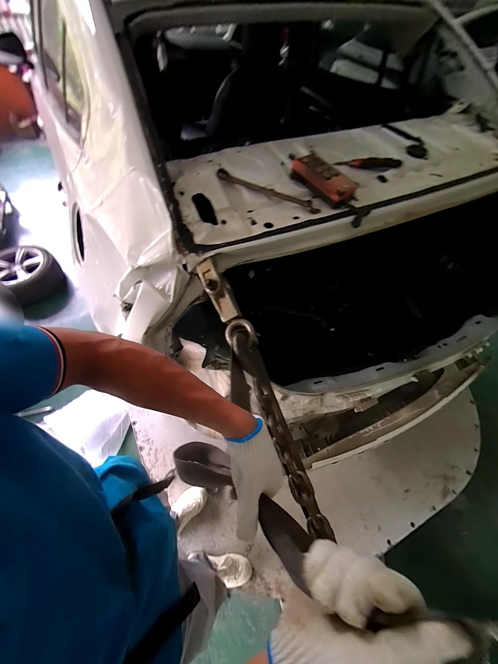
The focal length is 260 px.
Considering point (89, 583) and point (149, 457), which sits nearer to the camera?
point (89, 583)

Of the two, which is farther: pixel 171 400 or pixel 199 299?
pixel 199 299

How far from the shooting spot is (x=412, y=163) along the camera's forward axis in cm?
79.3

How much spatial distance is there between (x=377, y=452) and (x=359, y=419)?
37.1cm

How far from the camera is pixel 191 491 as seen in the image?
3.813ft

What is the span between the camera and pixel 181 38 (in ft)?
5.687

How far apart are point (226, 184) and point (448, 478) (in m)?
1.640

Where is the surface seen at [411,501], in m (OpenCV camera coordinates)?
(0.786, 0.828, 1.218)

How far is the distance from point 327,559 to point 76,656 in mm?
233

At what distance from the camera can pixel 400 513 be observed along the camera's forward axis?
119.5 centimetres

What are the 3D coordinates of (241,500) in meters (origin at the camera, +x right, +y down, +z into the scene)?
(-0.010, 0.214, 0.308)

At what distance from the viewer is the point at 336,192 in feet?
1.964

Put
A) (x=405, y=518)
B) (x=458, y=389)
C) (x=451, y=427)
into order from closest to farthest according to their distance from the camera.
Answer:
(x=458, y=389)
(x=405, y=518)
(x=451, y=427)

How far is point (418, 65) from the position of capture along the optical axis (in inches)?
42.16

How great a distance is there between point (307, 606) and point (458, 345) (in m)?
0.945

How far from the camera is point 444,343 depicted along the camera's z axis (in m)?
0.884

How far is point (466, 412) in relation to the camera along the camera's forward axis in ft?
4.920

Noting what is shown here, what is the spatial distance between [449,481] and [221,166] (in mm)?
1673

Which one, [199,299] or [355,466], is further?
[355,466]

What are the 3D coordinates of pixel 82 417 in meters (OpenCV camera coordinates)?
(-1.231, 0.632, 1.795)

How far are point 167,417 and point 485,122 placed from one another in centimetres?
176.7

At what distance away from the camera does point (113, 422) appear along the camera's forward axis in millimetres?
1742

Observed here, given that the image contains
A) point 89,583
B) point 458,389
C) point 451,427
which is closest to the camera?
point 89,583
